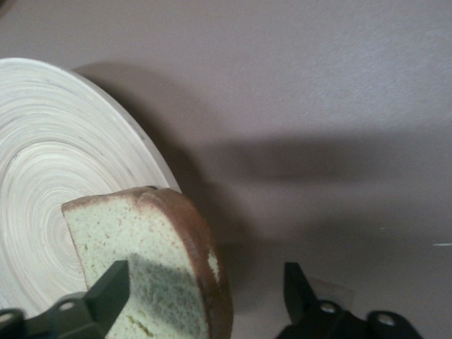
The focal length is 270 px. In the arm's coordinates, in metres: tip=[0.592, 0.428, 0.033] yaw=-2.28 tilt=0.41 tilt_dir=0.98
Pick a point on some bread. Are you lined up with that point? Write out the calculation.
Bread: pixel (151, 227)
Where the gripper would land: (209, 270)
Gap right in the picture ~ -0.021 m
Gap up in the picture ~ 0.034 m
Picture right, in the arm's axes = (cos(yaw), sin(yaw)) = (cos(-2.28), sin(-2.28)) = (-0.651, -0.759)
Picture up, in the arm's axes = (-sin(yaw), cos(yaw)) = (0.759, -0.651)
Move = gap right * picture right + gap up * picture up = -0.021 * (-0.651, -0.759) + 0.034 * (0.759, -0.651) = (0.039, -0.006) m
Goal = tip + move = (0.592, 0.428) + (0.039, -0.006) = (0.631, 0.422) m
Length of the move = sqrt(0.039**2 + (-0.006)**2) = 0.039 m
Lined up (within 0.02 m)? 0.039 >= 0.02, so no
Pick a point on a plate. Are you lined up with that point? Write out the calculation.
Plate: pixel (71, 145)
Where the gripper would land: (209, 270)
Gap right in the picture ~ -0.124 m
Gap up in the picture ~ 0.073 m
Picture right, in the arm's axes = (cos(yaw), sin(yaw)) = (cos(-2.28), sin(-2.28)) = (-0.651, -0.759)
Picture up, in the arm's axes = (-sin(yaw), cos(yaw)) = (0.759, -0.651)
Move = gap right * picture right + gap up * picture up = -0.124 * (-0.651, -0.759) + 0.073 * (0.759, -0.651) = (0.136, 0.047) m
Goal = tip + move = (0.592, 0.428) + (0.136, 0.047) = (0.728, 0.475) m
Length of the move = sqrt(0.136**2 + 0.047**2) = 0.144 m
Lined up (within 0.02 m)? 0.144 >= 0.02, so no
